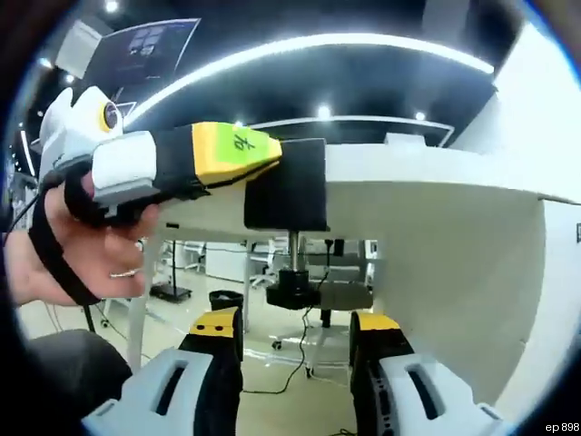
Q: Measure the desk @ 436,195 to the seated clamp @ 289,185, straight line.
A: Approximately 11.0 cm.
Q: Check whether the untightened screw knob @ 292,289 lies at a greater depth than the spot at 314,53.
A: No.
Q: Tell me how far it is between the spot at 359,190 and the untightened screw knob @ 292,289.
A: Approximately 8.0 cm.
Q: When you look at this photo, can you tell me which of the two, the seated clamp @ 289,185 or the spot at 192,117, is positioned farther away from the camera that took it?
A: The spot at 192,117.
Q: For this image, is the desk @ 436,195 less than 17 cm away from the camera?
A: Yes.
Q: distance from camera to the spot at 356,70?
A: Approximately 197.8 cm.
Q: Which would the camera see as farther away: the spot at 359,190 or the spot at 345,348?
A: The spot at 345,348.
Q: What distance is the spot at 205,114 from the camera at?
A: Approximately 278.5 cm.
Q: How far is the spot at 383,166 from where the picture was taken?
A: Approximately 10.6 cm.
